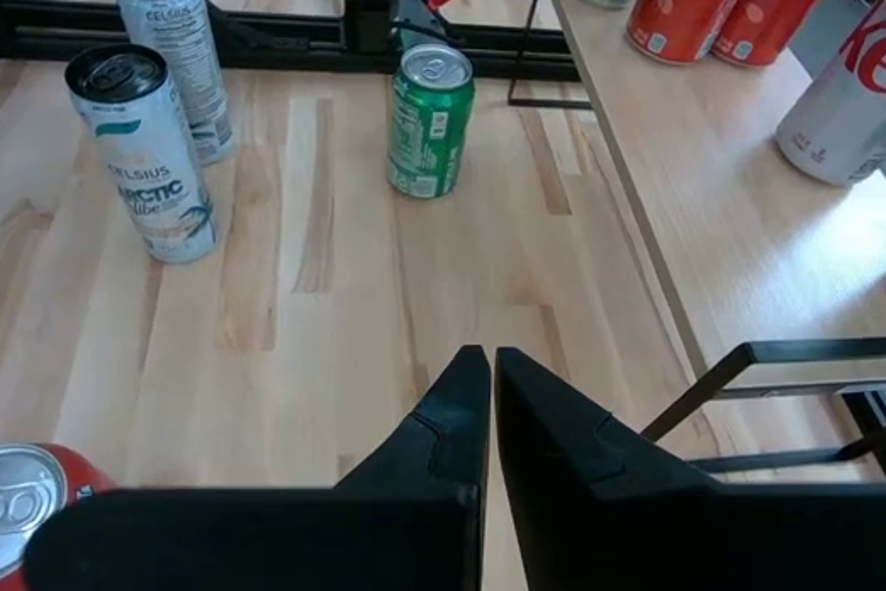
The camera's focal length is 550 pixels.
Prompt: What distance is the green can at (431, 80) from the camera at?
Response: 16.1 in

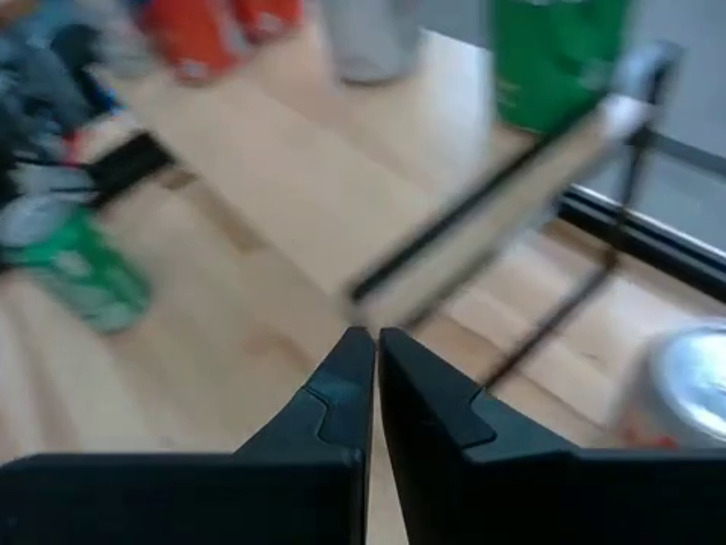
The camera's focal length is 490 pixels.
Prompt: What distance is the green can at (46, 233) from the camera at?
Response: 13.8 in

